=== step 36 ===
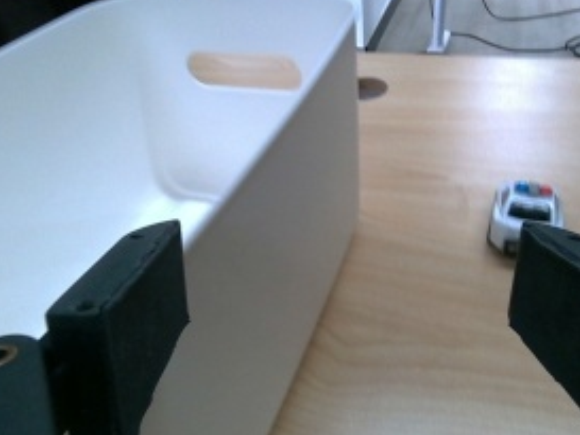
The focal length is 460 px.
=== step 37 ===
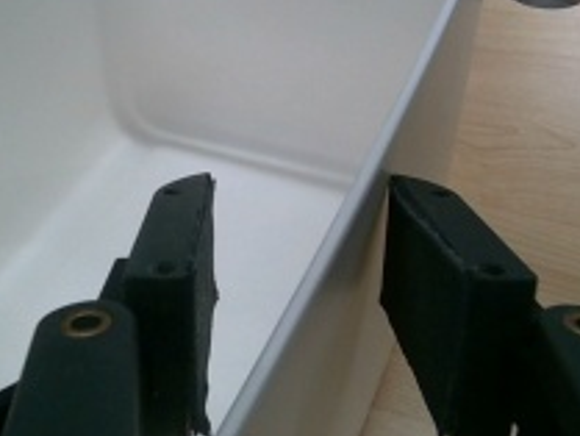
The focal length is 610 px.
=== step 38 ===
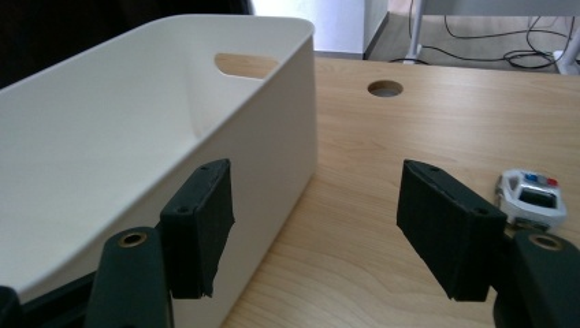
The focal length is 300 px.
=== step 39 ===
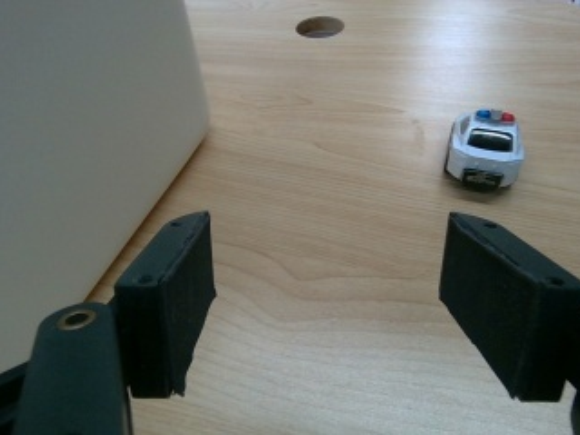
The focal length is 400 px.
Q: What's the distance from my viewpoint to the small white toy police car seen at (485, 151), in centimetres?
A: 22.1 centimeters.
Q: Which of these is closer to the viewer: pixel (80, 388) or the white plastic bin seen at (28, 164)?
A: Pixel (80, 388).
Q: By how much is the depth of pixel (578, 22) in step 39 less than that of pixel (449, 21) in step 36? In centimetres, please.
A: 169.6 centimeters.
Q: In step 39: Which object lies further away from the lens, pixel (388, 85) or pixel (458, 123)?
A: Pixel (388, 85).
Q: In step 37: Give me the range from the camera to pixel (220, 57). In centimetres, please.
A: 26.4 centimeters.
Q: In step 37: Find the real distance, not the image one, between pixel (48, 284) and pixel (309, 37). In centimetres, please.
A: 14.9 centimeters.
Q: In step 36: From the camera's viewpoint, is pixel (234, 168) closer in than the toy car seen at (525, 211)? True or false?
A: False.
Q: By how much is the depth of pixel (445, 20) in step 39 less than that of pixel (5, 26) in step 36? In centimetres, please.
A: 97.7 centimeters.
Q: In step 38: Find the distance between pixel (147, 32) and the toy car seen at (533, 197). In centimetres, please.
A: 36.8 centimeters.
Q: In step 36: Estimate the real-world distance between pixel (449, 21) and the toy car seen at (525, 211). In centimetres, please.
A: 207.5 centimeters.
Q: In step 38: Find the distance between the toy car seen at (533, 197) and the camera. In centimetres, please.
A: 23.0 centimeters.
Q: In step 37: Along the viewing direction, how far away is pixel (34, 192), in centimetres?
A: 26.2 centimeters.
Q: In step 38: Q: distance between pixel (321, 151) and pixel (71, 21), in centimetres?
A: 131.0 centimeters.
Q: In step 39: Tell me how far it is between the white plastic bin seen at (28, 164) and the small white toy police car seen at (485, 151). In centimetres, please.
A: 22.5 centimeters.
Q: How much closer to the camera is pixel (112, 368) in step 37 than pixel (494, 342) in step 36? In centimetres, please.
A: 18.2 centimeters.
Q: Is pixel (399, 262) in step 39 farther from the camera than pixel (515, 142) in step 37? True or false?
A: False.
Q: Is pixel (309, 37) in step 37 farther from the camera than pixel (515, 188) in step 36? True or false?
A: False.
